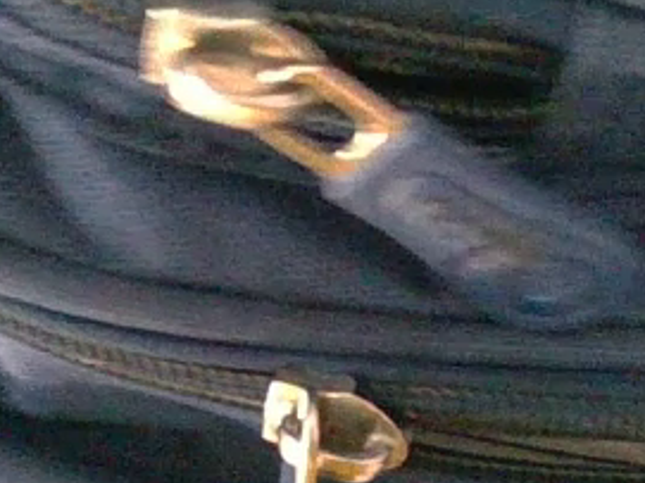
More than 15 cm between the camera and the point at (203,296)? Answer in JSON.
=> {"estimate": false}
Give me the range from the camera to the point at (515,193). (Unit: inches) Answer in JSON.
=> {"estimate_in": 3.2}
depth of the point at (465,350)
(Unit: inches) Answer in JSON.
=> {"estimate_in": 3.7}
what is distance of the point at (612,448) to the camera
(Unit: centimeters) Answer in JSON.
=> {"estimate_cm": 10.2}
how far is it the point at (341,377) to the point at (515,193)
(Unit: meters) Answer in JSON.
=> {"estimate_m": 0.026}
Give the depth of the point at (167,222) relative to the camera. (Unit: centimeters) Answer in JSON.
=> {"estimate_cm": 9.1}
